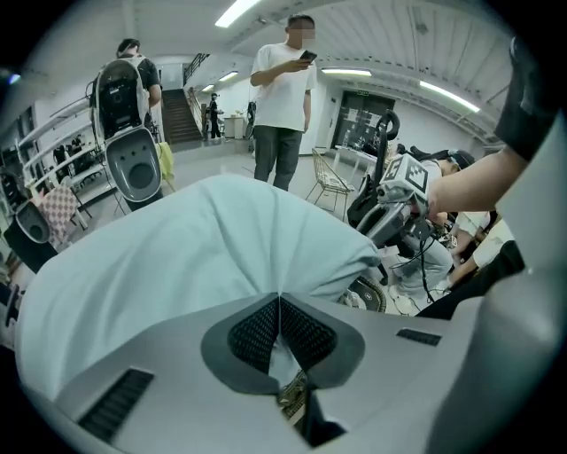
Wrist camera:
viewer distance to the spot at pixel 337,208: 1.8 meters.
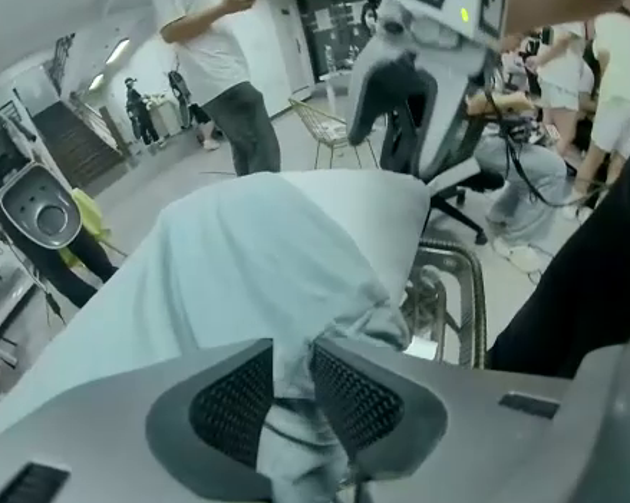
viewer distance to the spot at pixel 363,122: 0.2 meters.
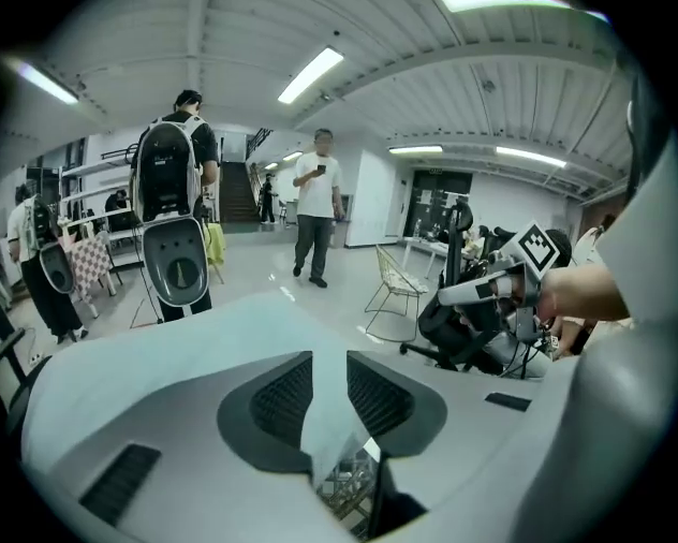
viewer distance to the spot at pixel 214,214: 4.0 meters.
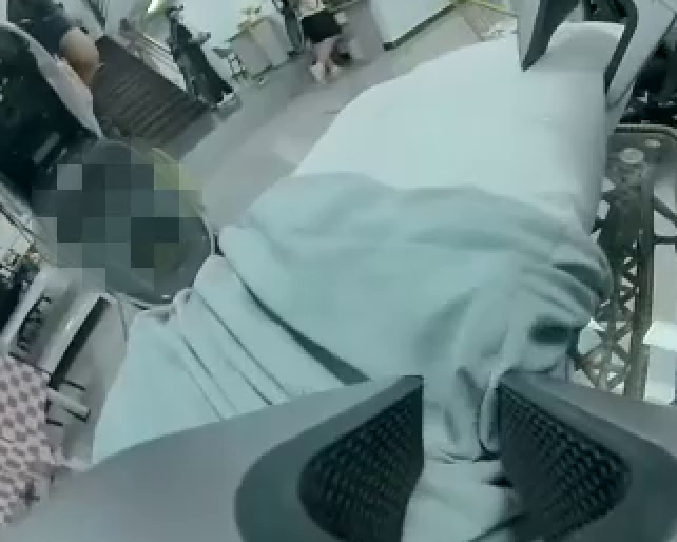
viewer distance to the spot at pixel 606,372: 0.2 meters.
